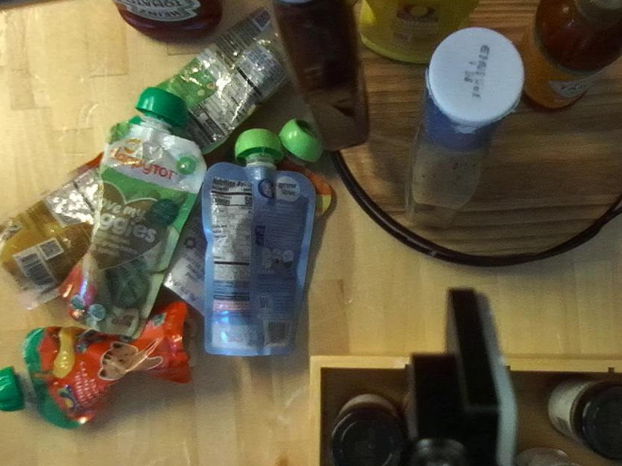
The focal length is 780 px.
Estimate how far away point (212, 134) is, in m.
0.526
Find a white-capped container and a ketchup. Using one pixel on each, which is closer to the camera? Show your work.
White-capped container: pixel (477, 65), depth ≈ 33.4 cm
Ketchup: pixel (171, 9), depth ≈ 50.8 cm
Compare the depths: 33.4 < 50.8
Closer: white-capped container
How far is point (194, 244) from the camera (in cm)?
52.7
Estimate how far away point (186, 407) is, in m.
0.554
